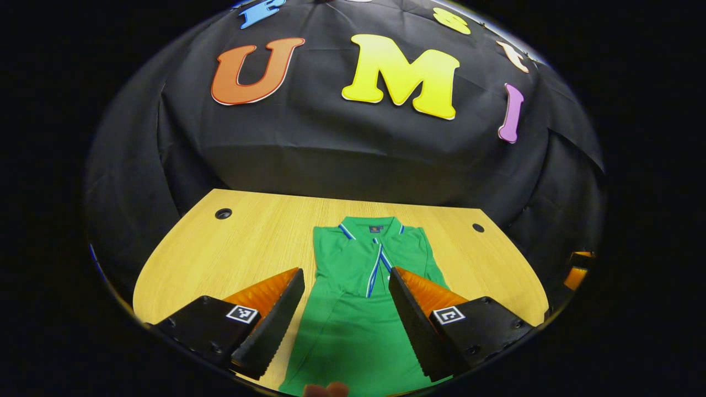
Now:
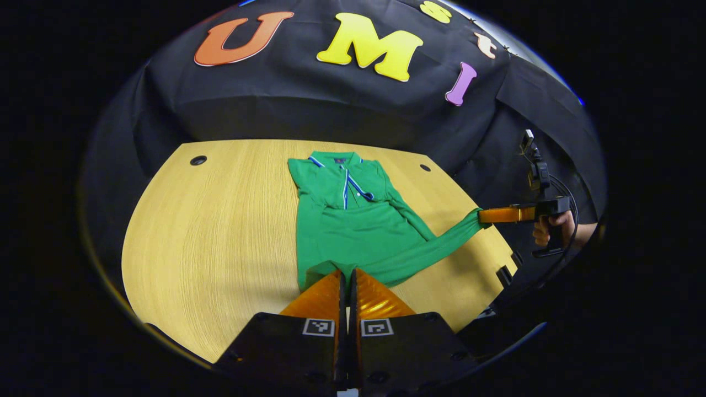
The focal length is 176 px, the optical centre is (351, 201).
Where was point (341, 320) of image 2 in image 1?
on the gripper
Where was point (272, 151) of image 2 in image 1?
[300, 212]
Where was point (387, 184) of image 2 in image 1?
[428, 261]
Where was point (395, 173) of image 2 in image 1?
[441, 241]
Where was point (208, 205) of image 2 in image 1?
[220, 269]
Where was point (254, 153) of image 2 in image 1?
[281, 212]
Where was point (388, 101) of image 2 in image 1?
[434, 148]
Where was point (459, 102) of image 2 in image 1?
[513, 139]
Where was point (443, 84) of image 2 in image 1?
[493, 117]
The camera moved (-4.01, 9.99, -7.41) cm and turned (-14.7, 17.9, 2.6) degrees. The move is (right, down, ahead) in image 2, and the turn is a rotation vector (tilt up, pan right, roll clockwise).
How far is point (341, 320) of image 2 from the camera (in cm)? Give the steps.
Match in image 1: it moves with the camera, so can't triangulate
Estimated depth ≈ 7.2 cm
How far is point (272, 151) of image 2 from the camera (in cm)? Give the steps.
Match in image 1: (300, 212)
Lens distortion: too large to triangulate
Estimated depth ≈ 47.9 cm
